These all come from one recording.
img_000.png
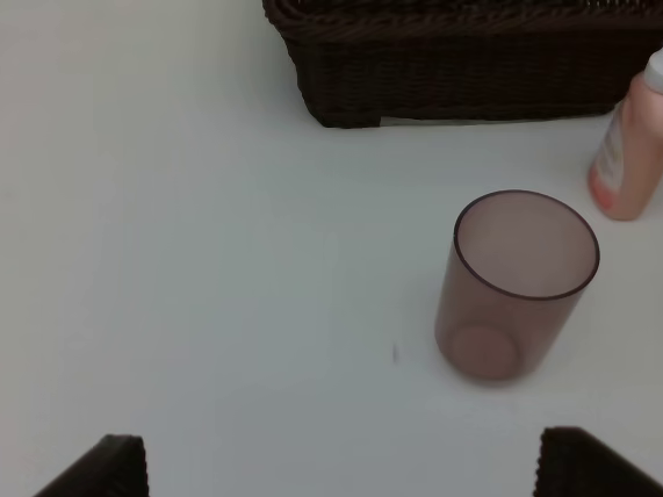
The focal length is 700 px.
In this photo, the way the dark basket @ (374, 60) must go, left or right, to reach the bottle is right.
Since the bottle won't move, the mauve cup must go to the right in the image to meet it.
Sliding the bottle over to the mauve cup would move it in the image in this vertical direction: down.
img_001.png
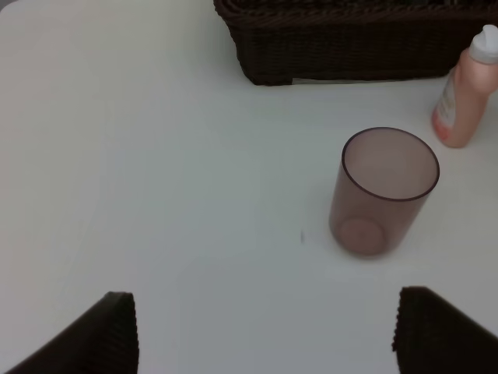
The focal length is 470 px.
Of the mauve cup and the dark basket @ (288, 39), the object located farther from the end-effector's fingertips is the dark basket.
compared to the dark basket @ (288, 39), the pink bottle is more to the right in this shot.
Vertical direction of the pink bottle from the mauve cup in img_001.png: up
